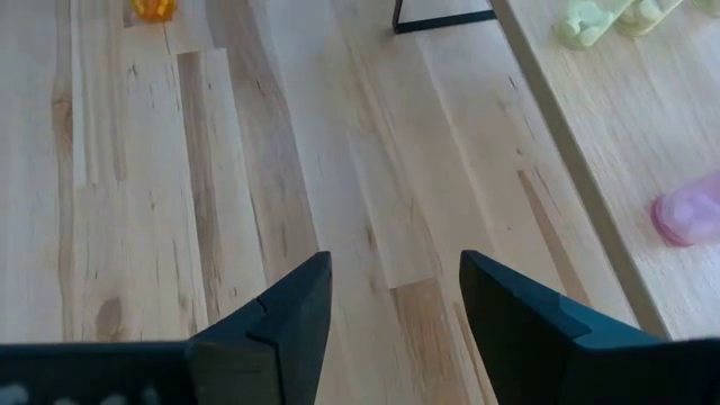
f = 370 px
- end effector approach offset of the pale yellow bottle at 631,24 (centimeters): 11
- the pale yellow bottle at 631,24 L/R of the jaws: right
- the pink bottle at 686,208 offset left or right of the jaws (centimeters; use signs: + is right): 11
- EE vertical move in image to aim at the pale yellow bottle at 631,24: up
- tool tip to the pink bottle at 686,208 along axis (centimeters): 3
